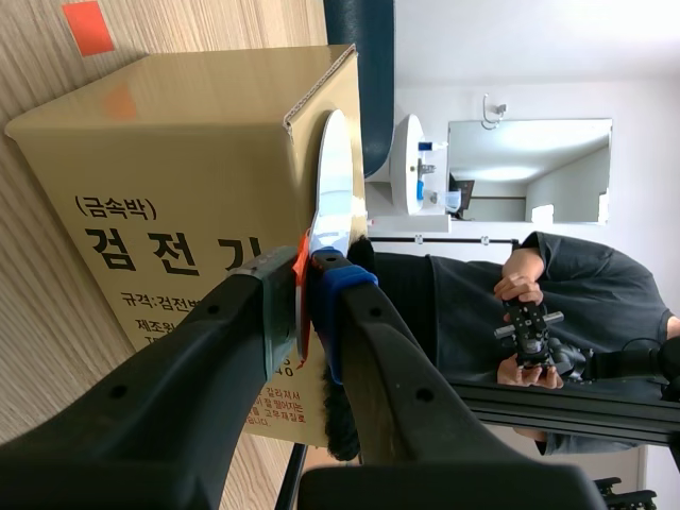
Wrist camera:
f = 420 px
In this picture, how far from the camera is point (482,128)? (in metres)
2.79
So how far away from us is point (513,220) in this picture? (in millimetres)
3221
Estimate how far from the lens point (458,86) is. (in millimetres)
2751
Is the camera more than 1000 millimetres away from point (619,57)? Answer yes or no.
Yes.
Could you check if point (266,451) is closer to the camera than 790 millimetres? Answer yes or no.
Yes.
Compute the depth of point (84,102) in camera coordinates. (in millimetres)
146
